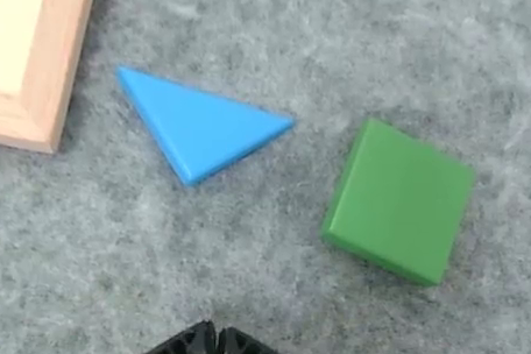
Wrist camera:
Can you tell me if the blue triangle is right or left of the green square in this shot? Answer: left
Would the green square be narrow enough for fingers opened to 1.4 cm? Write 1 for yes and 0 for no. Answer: 0
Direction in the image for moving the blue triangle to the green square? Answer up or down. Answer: down
